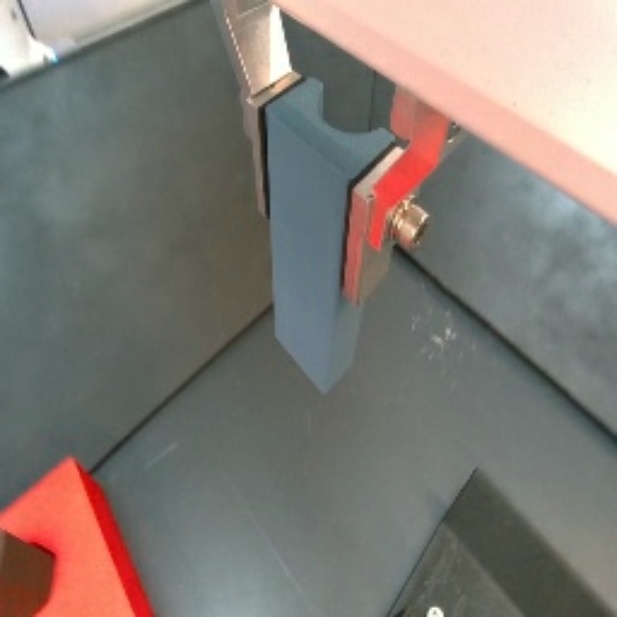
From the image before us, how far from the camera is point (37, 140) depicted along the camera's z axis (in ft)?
0.880

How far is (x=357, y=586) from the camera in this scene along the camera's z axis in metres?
0.266

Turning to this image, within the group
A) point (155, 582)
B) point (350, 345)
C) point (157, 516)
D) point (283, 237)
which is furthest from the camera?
point (157, 516)

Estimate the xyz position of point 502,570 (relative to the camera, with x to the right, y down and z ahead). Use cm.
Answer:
(14.0, 13.7, 25.9)

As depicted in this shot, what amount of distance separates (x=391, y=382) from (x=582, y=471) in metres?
0.161

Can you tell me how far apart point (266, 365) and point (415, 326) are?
149 mm

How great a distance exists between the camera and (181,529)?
28.2 centimetres

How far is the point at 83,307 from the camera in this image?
0.941 feet

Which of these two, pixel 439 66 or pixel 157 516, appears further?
pixel 157 516

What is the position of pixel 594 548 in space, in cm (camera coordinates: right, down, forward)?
(21.9, 13.5, 27.9)

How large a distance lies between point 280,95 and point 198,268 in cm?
22.2

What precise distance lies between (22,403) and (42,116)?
0.513ft

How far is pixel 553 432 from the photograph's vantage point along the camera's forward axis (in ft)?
1.052

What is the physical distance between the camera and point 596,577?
27.0 cm

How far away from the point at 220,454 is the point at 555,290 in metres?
0.313

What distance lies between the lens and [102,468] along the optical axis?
302mm

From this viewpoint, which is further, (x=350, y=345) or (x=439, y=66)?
(x=350, y=345)

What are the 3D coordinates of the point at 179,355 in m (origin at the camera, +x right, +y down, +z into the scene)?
(-0.106, 0.031, 0.326)

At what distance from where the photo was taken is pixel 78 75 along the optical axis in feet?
0.919

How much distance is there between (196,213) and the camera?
0.329 meters

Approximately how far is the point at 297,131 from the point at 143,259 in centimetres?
22.7

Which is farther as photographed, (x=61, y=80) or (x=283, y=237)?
(x=61, y=80)

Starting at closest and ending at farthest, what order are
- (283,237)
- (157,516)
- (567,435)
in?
(283,237) < (157,516) < (567,435)
